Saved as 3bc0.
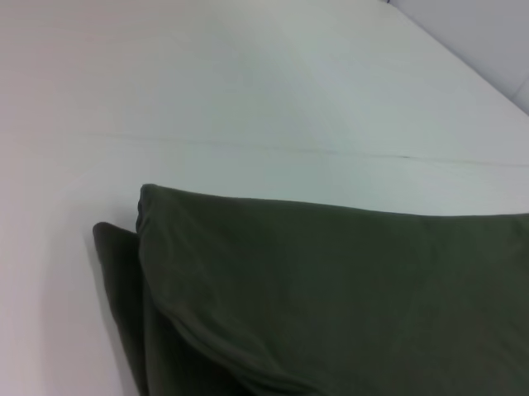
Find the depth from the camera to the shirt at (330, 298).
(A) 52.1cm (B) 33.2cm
(B) 33.2cm
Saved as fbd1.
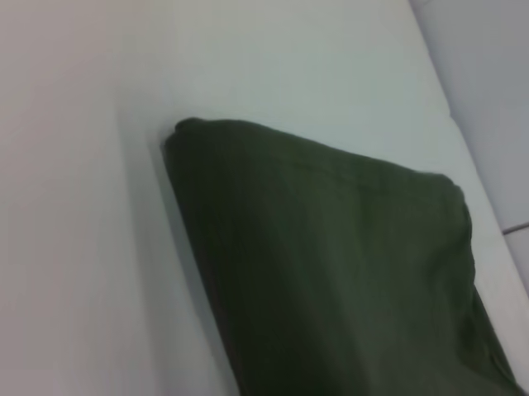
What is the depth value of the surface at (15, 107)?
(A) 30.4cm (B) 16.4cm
(B) 16.4cm
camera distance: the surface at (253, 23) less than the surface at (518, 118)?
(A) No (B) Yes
(B) Yes
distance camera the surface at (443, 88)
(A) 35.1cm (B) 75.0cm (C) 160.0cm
(B) 75.0cm
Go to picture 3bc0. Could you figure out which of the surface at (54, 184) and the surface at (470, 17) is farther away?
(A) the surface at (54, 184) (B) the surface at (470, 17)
(B) the surface at (470, 17)
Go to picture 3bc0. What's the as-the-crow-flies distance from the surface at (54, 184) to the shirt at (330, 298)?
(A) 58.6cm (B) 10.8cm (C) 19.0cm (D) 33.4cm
(C) 19.0cm
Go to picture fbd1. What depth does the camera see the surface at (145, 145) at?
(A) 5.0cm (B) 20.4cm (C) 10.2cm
(B) 20.4cm
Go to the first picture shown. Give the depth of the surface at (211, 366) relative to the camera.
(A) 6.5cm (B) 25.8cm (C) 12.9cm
(B) 25.8cm
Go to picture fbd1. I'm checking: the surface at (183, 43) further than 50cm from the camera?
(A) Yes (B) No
(B) No
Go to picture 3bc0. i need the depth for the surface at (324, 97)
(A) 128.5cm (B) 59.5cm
(B) 59.5cm
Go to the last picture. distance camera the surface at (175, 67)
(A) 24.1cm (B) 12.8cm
(A) 24.1cm
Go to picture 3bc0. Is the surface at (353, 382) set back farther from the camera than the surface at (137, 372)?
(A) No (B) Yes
(B) Yes
